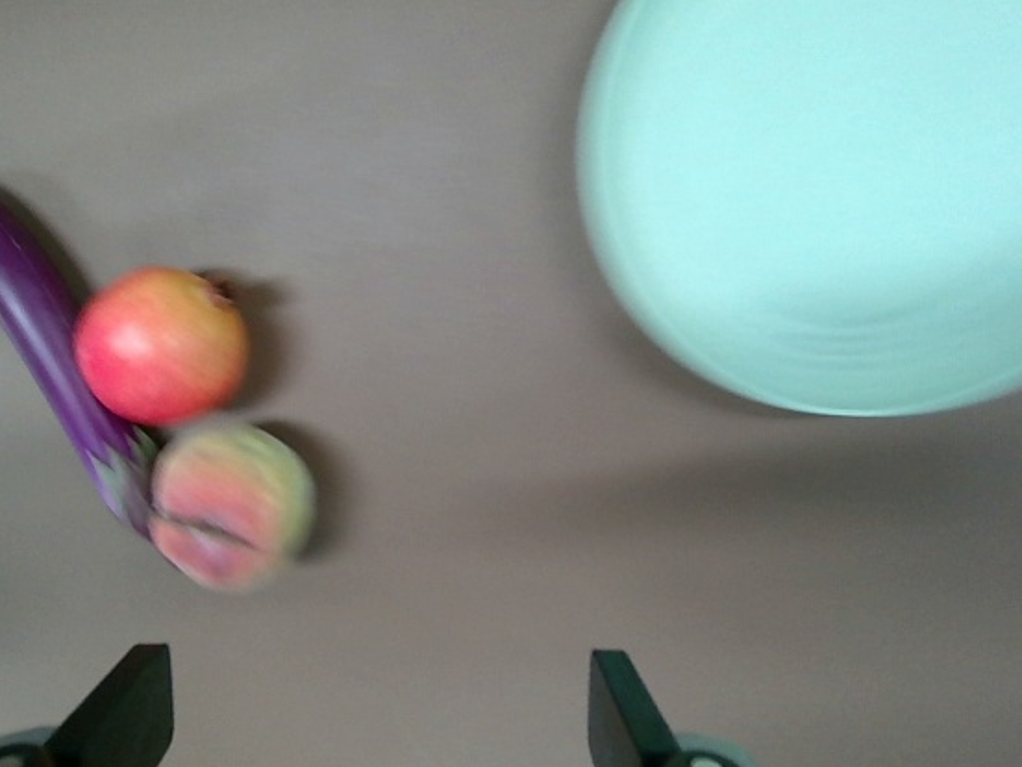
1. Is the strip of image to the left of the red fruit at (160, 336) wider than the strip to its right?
no
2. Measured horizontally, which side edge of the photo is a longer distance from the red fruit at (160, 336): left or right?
right
